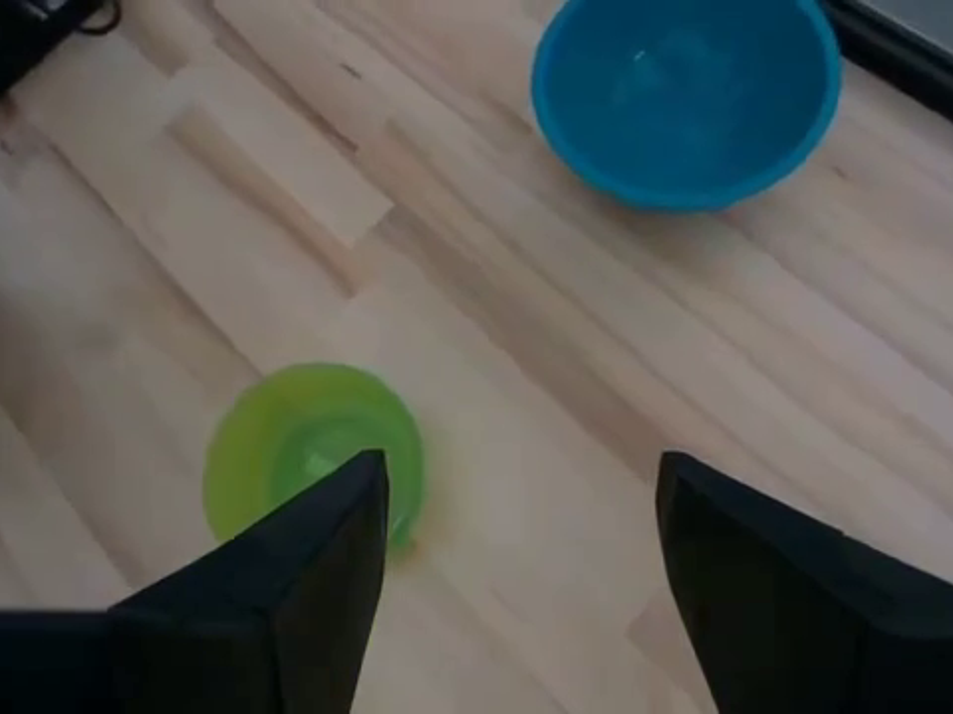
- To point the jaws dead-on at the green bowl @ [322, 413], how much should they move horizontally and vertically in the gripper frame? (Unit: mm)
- 93 millimetres left; 108 millimetres down
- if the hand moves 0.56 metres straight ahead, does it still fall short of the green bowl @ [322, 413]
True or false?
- false
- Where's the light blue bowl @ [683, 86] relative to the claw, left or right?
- right
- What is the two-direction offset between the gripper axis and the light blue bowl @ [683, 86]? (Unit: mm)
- 123 millimetres right; 75 millimetres up
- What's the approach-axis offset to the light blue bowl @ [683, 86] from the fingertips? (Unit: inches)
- about 12.8 inches
